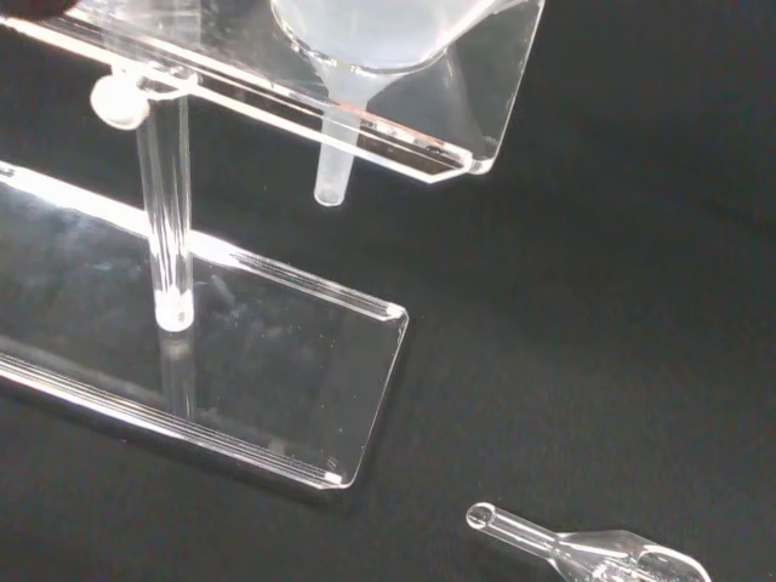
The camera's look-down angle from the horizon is 54 deg.
